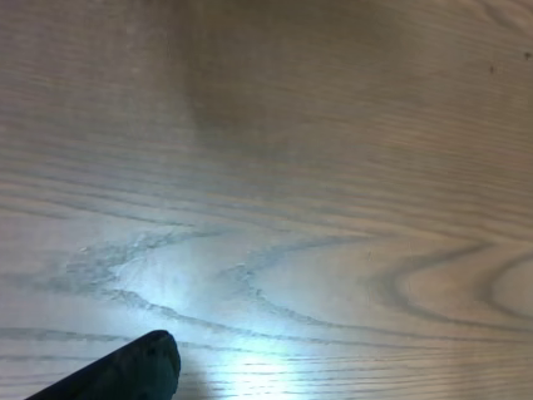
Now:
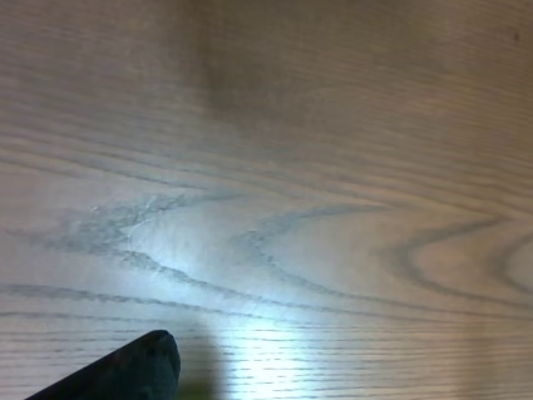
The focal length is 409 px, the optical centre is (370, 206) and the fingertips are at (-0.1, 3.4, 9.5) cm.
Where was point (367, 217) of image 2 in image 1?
[353, 248]
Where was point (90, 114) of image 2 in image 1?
[79, 158]
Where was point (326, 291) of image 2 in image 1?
[315, 322]
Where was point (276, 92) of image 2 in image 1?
[260, 129]
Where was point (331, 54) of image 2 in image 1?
[313, 92]
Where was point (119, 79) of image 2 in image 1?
[108, 123]
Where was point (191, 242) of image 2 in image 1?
[179, 279]
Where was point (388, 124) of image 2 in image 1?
[369, 157]
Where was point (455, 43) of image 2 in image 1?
[433, 77]
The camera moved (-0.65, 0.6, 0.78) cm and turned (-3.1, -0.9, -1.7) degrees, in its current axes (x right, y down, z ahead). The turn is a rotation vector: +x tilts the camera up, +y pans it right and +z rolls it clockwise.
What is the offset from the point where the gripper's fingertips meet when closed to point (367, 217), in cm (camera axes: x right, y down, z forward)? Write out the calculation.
In image 1: (353, 248)
Lens distortion: small
With the camera's turn undone = (353, 248) rotated by (3.1, 0.9, 1.7) degrees = (359, 225)
Disparity in x = 359 − 367 = -8 px, too small to triangulate
Depth ≈ 30.6 cm
Right of the camera = (x − centre x) × depth / focal length = (367 − 370) × 30.6 / 409 = -0.2 cm
Down from the camera = (y − centre y) × depth / focal length = (217 − 206) × 30.6 / 409 = 0.8 cm
From the fingertips = (right, down, depth) − fingertips = (-0.2, 0.8, 30.6) − (-0.1, 3.4, 9.5) = (-0.1, -2.6, 21.1) cm
Would closing now pinch that exact spot? no
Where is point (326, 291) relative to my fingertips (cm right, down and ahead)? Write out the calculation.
In image 1: (315, 322)
Lens distortion: small
With the camera's turn undone = (315, 322) rotated by (3.1, 0.9, 1.7) degrees = (319, 297)
Disparity in x = 319 − 326 = -7 px, too small to triangulate
Depth ≈ 30.8 cm
Right of the camera = (x − centre x) × depth / focal length = (326 − 370) × 30.8 / 409 = -3.3 cm
Down from the camera = (y − centre y) × depth / focal length = (291 − 206) × 30.8 / 409 = 6.4 cm
From the fingertips = (right, down, depth) − fingertips = (-3.3, 6.4, 30.8) − (-0.1, 3.4, 9.5) = (-3.2, 3.0, 21.3) cm
Would closing now pinch that exact spot? no
